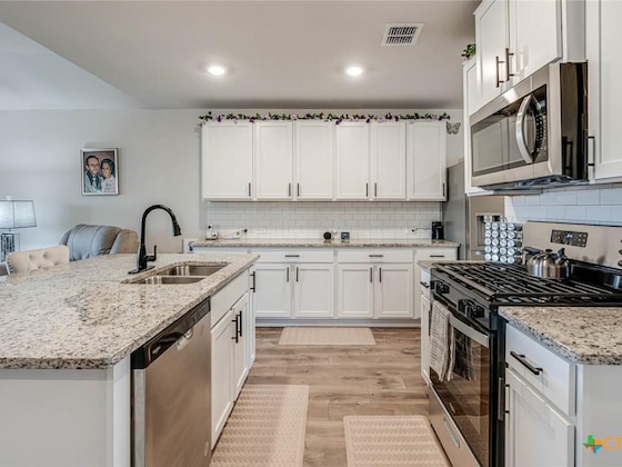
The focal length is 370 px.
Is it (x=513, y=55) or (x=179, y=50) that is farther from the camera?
(x=179, y=50)

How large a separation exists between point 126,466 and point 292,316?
9.82ft

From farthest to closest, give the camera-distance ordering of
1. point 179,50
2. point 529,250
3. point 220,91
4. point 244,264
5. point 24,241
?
point 24,241, point 220,91, point 179,50, point 244,264, point 529,250

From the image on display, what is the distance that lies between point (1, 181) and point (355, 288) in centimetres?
492

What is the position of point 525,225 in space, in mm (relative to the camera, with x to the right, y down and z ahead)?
(1278, -49, 2151)

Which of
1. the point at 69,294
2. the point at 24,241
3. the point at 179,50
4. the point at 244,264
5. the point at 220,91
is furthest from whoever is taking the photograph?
the point at 24,241

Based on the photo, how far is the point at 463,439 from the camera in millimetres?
1566

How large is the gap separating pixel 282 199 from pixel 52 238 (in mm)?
3210

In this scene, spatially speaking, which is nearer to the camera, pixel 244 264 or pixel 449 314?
pixel 449 314

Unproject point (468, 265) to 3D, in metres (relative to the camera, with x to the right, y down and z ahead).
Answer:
(0.96, 0.19, 2.22)

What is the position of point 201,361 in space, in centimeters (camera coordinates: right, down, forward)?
(-46, 54, 158)

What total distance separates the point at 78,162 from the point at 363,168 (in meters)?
3.72

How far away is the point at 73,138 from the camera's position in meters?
4.92

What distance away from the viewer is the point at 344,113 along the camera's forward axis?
4.51 metres

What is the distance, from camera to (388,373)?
2.84 m

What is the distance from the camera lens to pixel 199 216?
15.5 ft

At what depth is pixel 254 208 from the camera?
15.2 feet

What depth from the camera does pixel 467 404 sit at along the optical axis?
5.00 ft

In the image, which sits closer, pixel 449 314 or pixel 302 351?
pixel 449 314

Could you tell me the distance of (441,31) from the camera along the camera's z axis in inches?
101

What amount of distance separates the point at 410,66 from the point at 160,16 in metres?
2.01

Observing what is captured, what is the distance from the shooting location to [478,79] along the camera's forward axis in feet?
7.13

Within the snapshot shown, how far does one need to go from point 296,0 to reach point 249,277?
72.7 inches
